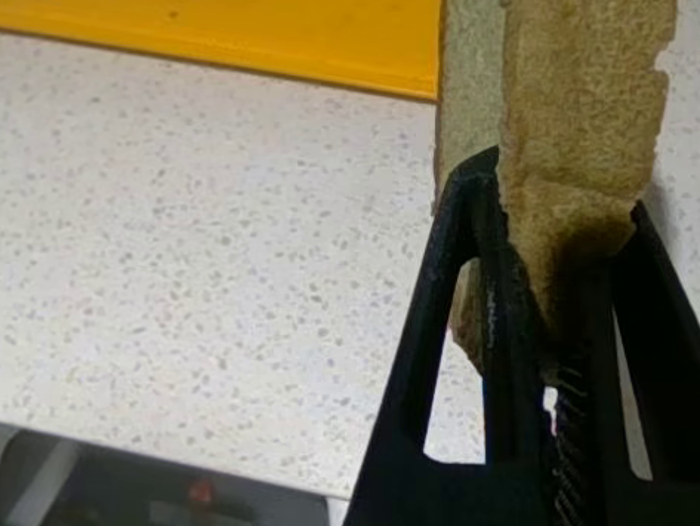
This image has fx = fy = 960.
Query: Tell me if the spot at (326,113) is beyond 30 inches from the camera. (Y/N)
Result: N
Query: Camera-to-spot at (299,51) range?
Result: 17.5 inches
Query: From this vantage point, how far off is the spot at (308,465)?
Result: 15.6 inches
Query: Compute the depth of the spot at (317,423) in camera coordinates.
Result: 15.8 inches
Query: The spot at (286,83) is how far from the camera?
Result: 17.5 inches
